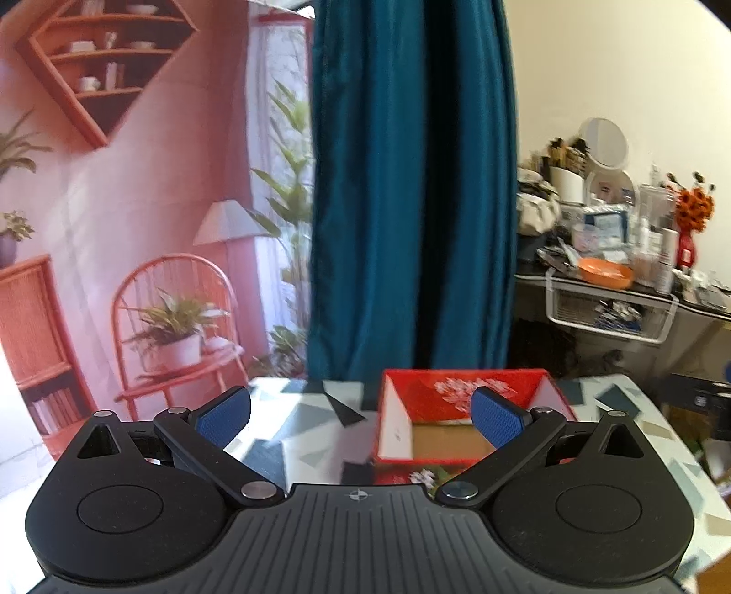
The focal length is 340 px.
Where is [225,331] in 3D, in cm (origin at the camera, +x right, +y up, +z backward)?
(-42.3, -7.1, -102.1)

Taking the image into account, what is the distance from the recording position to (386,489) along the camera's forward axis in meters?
0.06

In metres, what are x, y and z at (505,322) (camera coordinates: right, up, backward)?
(0.361, -0.034, -0.789)

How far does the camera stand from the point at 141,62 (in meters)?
0.60

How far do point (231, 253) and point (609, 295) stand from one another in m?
1.06

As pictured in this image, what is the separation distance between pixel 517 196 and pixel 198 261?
888mm

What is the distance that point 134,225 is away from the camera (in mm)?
737

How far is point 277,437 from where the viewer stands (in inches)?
23.90

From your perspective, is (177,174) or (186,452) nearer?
(186,452)

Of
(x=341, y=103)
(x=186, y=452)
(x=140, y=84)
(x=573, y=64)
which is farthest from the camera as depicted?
(x=573, y=64)

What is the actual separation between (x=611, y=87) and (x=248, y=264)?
1.43 m

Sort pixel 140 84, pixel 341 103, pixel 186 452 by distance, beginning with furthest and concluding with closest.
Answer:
pixel 140 84
pixel 341 103
pixel 186 452

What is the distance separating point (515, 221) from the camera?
0.70 metres

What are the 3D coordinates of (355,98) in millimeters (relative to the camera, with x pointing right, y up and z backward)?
(-7, 369, -519)

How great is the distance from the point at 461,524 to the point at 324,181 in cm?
59.7

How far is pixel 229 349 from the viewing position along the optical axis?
41.01 inches

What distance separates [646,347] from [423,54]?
1.32 m

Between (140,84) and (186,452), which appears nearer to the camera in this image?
(186,452)

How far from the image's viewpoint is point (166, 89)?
0.69 metres

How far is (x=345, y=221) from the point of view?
622 mm

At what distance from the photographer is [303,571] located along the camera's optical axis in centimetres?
4.0

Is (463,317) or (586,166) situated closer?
(463,317)

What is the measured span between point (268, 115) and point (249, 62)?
0.684 feet
